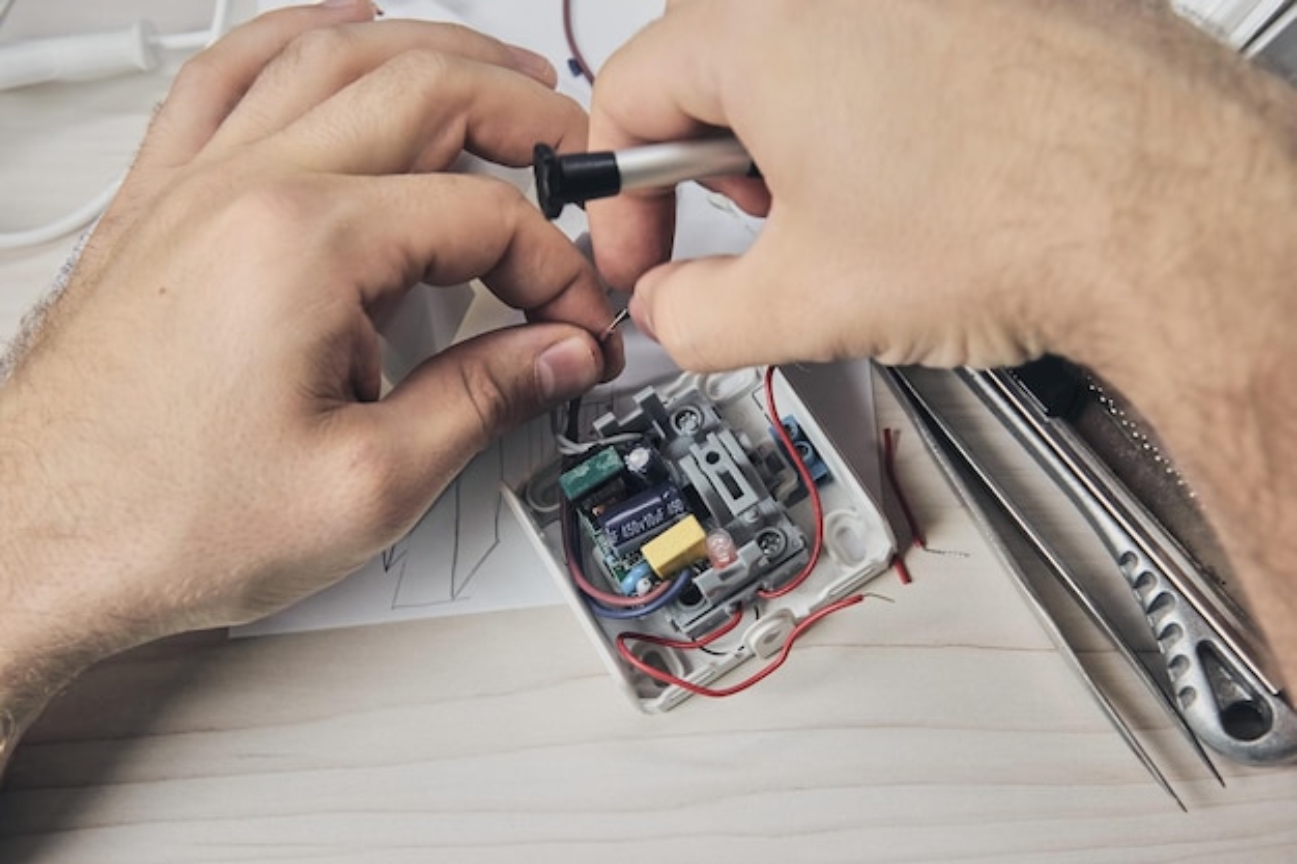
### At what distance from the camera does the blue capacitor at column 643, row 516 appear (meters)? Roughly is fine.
Approximately 0.32 meters.

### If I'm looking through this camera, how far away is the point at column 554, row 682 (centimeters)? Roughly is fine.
Approximately 33 centimeters.

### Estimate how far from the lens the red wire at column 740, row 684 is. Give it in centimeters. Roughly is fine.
Approximately 33 centimeters.

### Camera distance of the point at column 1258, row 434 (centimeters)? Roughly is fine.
Approximately 25 centimeters.

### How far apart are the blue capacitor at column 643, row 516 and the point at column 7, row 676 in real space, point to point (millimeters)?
Approximately 145 millimeters.

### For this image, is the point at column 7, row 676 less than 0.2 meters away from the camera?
No.

